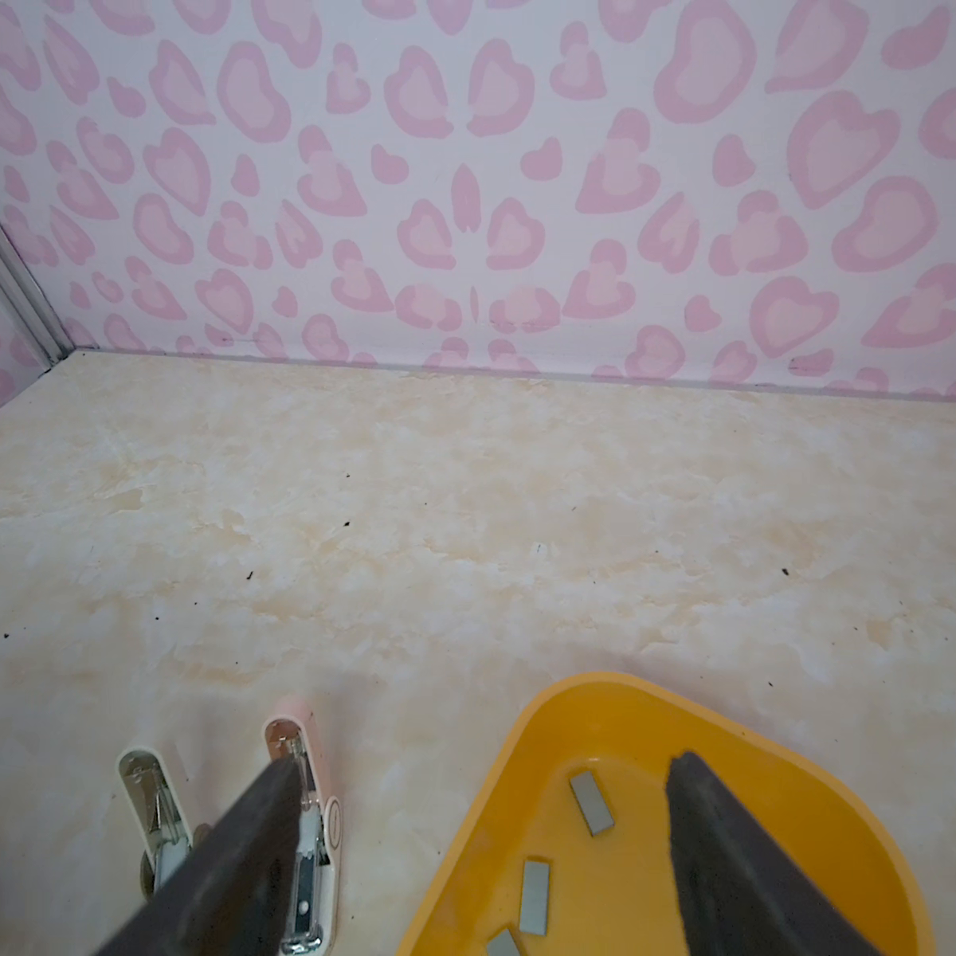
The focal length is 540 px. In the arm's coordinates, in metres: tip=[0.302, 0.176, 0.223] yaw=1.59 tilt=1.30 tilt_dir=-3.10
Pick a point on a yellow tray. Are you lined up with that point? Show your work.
Yellow tray: at (613, 725)
Spot straight below the gripper: below the picture
Gap right in the picture ≈ 0.053 m
Gap up in the picture ≈ 0.089 m
Picture right, in the arm's axes = (cos(yaw), sin(yaw)) = (cos(1.59), sin(1.59)) = (-0.019, 1.000)
Picture up, in the arm's axes = (-sin(yaw), cos(yaw)) = (-1.000, -0.019)
Move = gap right × picture right + gap up × picture up = 0.053 × (-0.019, 1.000) + 0.089 × (-1.000, -0.019) = (-0.090, 0.051) m
New position = tip + move = (0.302, 0.176) + (-0.090, 0.051) = (0.212, 0.227) m
Distance to move = √((-0.090)² + 0.051²) = 0.103 m
Lined up (within 0.02 m)? 0.103 ≥ 0.02, so no
